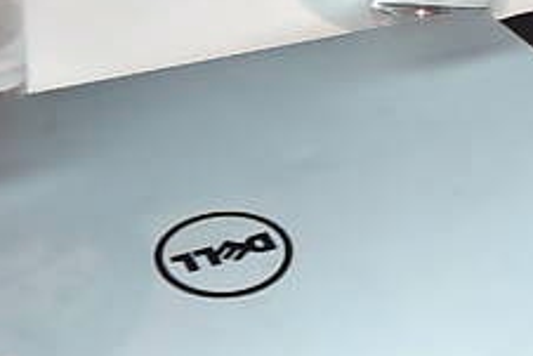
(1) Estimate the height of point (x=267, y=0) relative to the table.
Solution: 0 mm
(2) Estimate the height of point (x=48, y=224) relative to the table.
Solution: 19 mm
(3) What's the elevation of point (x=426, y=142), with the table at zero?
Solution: 19 mm
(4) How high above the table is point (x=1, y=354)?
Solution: 18 mm
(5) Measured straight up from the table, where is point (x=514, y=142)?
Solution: 19 mm
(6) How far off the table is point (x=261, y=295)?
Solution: 18 mm
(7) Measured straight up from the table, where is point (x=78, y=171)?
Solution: 19 mm
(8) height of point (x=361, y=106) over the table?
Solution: 19 mm
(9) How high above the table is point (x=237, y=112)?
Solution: 19 mm
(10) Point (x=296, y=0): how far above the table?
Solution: 0 mm
